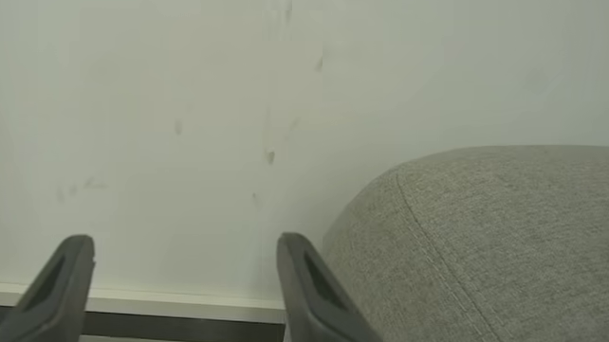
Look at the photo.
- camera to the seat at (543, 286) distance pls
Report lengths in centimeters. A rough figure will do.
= 18
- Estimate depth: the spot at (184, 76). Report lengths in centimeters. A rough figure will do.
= 38
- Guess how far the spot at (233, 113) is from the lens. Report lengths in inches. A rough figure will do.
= 16
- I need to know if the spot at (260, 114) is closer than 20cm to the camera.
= No
